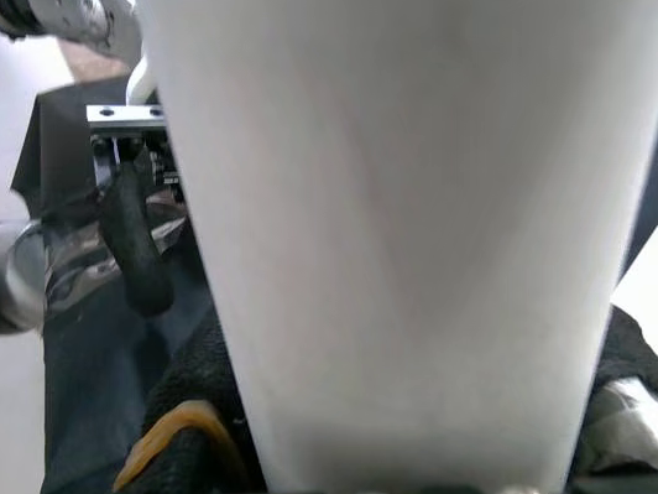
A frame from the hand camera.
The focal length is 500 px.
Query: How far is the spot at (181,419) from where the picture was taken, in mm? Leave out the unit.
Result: 62
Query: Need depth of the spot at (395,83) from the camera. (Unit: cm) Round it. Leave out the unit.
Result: 4
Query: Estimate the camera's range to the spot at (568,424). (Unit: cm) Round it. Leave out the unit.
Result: 6
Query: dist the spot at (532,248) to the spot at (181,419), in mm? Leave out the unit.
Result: 46
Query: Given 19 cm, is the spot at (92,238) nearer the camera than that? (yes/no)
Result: no
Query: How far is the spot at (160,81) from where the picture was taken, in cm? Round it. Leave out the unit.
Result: 5
